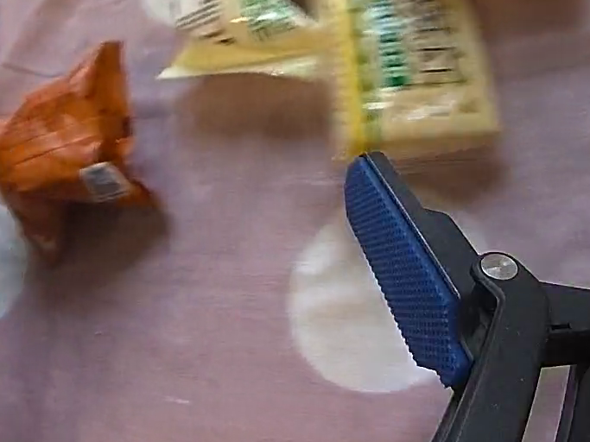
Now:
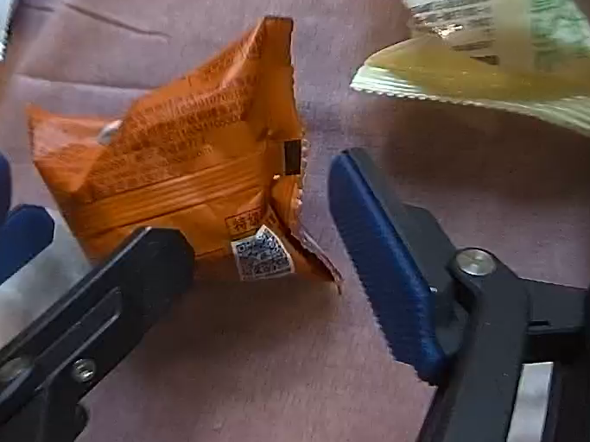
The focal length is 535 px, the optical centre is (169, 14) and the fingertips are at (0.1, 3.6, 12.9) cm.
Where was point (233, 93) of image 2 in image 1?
[80, 83]
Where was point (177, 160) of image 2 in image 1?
[48, 124]
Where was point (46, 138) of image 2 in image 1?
out of view
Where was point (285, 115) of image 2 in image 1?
[120, 100]
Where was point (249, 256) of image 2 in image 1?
[93, 179]
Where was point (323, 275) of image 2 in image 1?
[152, 200]
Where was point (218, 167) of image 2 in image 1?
[71, 125]
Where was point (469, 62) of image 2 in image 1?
[216, 47]
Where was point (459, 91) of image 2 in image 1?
[216, 66]
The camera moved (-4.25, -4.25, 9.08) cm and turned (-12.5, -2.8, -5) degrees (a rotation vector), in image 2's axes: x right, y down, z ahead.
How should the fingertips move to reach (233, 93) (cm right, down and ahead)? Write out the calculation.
Match in image 1: (80, 83)
Lens distortion: small
Without the rotation = (80, 83) rotated by (12.5, 2.8, 5) degrees = (106, -41)
Disparity in y = -41 − 93 = -134 px
Pixels from centre = -41 − 14 = -55 px
Depth = (focal length × move down − pixels from centre × move ahead) / disparity = (535 × (-4.25) − (-55) × 9.08) / (-134) = (-2273.75 − (-499.4)) / (-134) = -1774.35 / (-134) = 13.2 cm
Right of the camera = (x − centre x) × depth / focal length = (233 − 169) × 13.2 / 535 = 1.6 cm
Down from the camera = (y − centre y) × depth / focal length = (93 − 14) × 13.2 / 535 = 1.9 cm
Offset = (right, down, depth) − fingertips = (1.6, 1.9, 13.2) − (0.1, 3.6, 12.9) = (1.5, -1.7, 0.3) cm
Between the fingers? maybe
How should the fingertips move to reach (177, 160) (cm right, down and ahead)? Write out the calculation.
Match in image 1: (48, 124)
Lens distortion: small
Without the rotation = (48, 124) rotated by (12.5, 2.8, 5) degrees = (73, -4)
Disparity in y = -4 − 160 = -164 px
Pixels from centre = -4 − 14 = -18 px
Depth = (focal length × move down − pixels from centre × move ahead) / disparity = (535 × (-4.25) − (-18) × 9.08) / (-164) = (-2273.75 − (-163.44)) / (-164) = -2110.31 / (-164) = 12.9 cm
Right of the camera = (x − centre x) × depth / focal length = (177 − 169) × 12.9 / 535 = 0.2 cm
Down from the camera = (y − centre y) × depth / focal length = (160 − 14) × 12.9 / 535 = 3.5 cm
Offset = (right, down, depth) − fingertips = (0.2, 3.5, 12.9) − (0.1, 3.6, 12.9) = (0.1, -0.1, 0.0) cm
Between the fingers? yes
